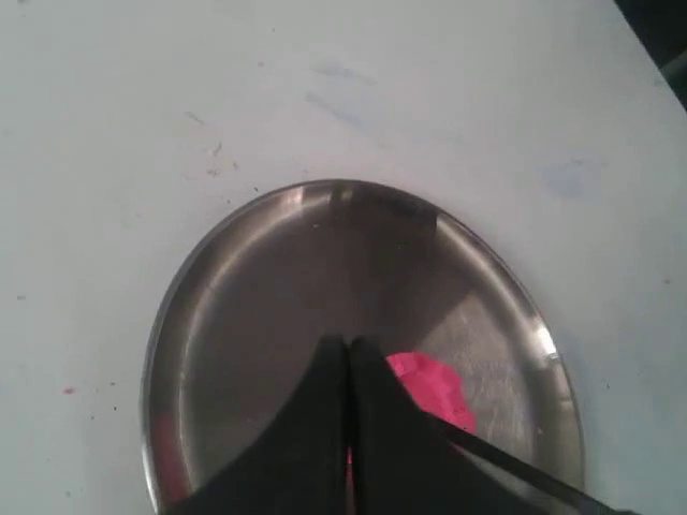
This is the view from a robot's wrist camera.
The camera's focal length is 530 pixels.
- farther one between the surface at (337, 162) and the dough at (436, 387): surface at (337, 162)
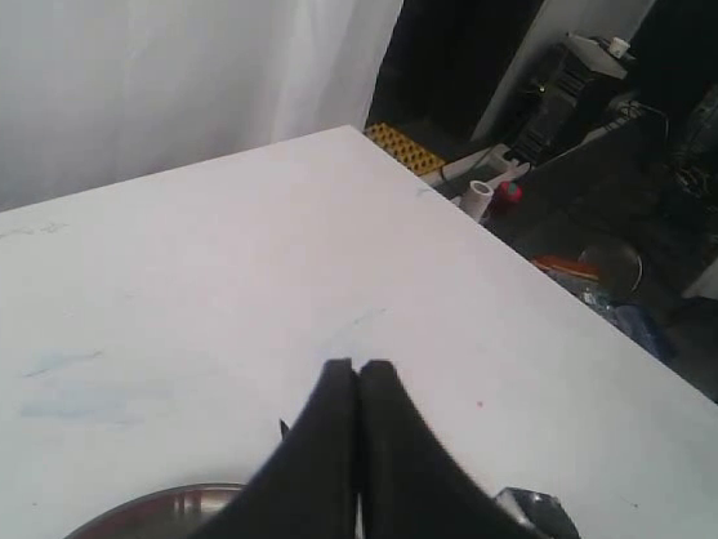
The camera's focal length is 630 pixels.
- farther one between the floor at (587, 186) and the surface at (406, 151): floor at (587, 186)
